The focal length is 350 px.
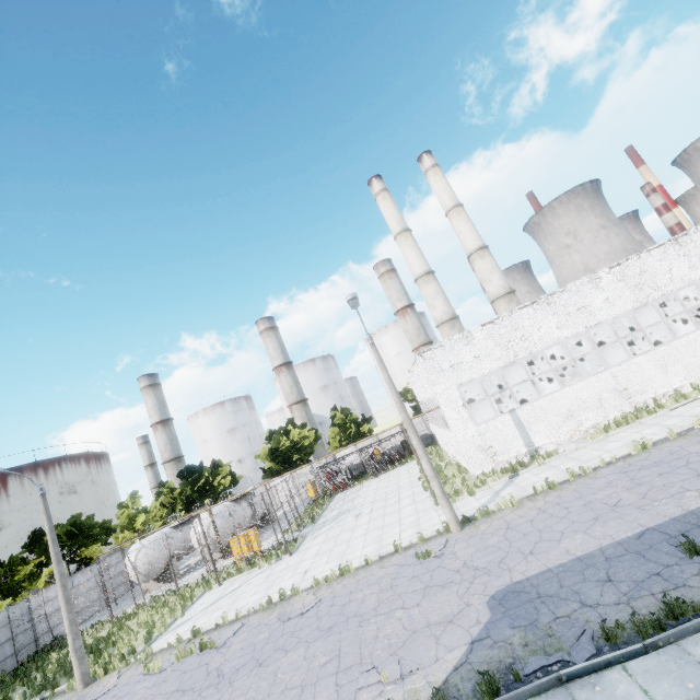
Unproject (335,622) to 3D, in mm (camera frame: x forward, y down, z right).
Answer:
(11406, 8893, -481)

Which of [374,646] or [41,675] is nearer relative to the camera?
[374,646]

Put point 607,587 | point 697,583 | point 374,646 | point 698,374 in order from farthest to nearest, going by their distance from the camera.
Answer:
point 698,374 → point 374,646 → point 607,587 → point 697,583

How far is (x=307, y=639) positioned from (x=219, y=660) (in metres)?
3.87

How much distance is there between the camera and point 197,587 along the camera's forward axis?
867 inches

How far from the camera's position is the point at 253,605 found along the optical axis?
16.0 m

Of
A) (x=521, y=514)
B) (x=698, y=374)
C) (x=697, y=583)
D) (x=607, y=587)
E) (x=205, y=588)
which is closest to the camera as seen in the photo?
(x=697, y=583)

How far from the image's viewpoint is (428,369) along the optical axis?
2084cm

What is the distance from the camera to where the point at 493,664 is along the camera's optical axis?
7.14 meters

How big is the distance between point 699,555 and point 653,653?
9.75 feet

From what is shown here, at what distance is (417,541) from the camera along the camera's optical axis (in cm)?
1455

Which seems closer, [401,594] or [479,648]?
[479,648]

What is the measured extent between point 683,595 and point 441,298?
35.7 meters

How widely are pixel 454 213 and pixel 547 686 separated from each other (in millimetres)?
43611

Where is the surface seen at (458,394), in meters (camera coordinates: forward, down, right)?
(20.38, 2.58, 6.34)

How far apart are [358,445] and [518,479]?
87.1 ft

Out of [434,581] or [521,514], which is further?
[521,514]

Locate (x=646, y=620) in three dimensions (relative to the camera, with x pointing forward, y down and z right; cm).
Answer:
(661, 511, 561)

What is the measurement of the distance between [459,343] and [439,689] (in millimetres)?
16507

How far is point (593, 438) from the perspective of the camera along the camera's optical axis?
18.0m

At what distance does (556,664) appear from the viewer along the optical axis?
6539mm

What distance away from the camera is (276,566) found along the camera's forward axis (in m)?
20.5

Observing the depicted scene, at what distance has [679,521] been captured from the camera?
8.96 m
